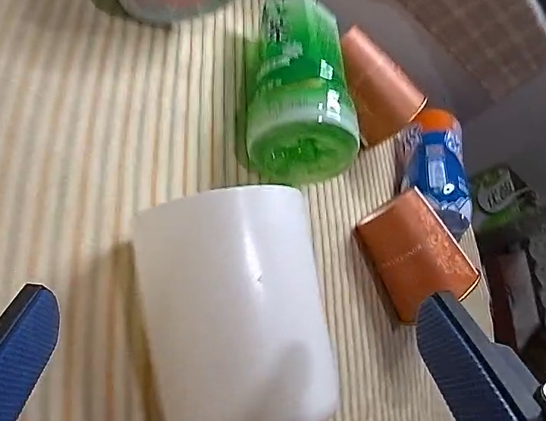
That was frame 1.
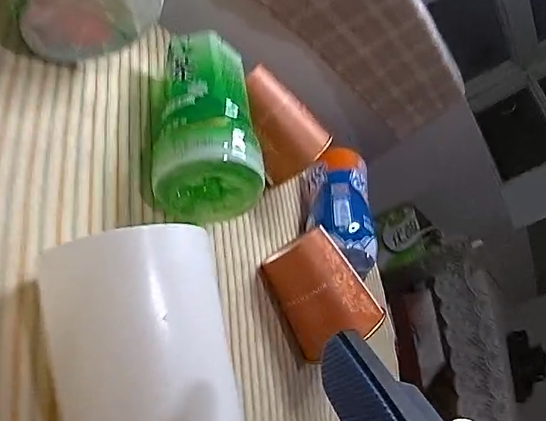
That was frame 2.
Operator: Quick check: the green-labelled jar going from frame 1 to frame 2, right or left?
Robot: left
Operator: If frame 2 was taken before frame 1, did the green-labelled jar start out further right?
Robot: no
